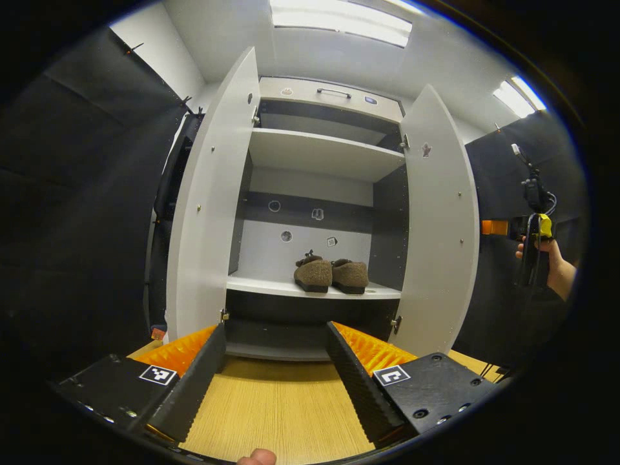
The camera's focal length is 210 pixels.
Q1. Tell me how far into the scene point column 281, row 365 sits, measured from the camera.
[a] 497 millimetres [b] 255 millimetres
A1. [a] 497 millimetres

Q2. Range to point column 231, row 147?
[a] 696 millimetres [b] 337 millimetres
A2. [b] 337 millimetres

Q3. the depth at point column 277, row 312?
[a] 335 millimetres [b] 673 millimetres
A3. [b] 673 millimetres

Q4. camera to point column 201, row 165 distance pls
[a] 223 millimetres [b] 90 millimetres [c] 142 millimetres [d] 57 millimetres
A4. [a] 223 millimetres

Q5. The shoe cabinet at column 317, row 155 is how far from the camera?
[a] 1070 millimetres [b] 625 millimetres
A5. [b] 625 millimetres

Q6. Does the camera see point column 392, row 324 at a greater distance than point column 179, row 230?
[a] Yes [b] No
A6. [a] Yes

